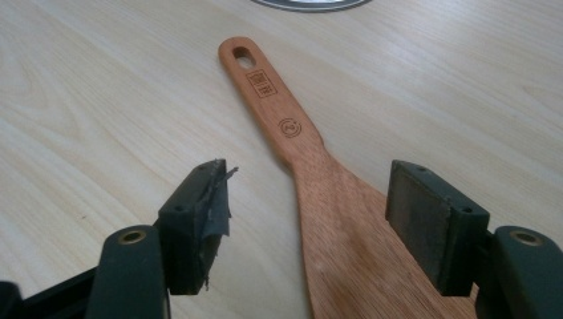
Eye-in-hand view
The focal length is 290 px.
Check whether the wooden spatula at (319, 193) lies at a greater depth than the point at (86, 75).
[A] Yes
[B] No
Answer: B
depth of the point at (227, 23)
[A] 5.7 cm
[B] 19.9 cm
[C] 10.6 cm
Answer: B
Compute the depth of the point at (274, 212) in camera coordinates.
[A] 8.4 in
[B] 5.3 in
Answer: B
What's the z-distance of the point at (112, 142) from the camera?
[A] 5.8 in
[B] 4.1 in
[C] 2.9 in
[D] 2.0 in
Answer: A
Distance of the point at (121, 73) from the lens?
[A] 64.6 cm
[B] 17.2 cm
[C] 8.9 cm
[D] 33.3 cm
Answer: B
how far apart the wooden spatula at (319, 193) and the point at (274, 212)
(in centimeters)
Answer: 2.3 cm
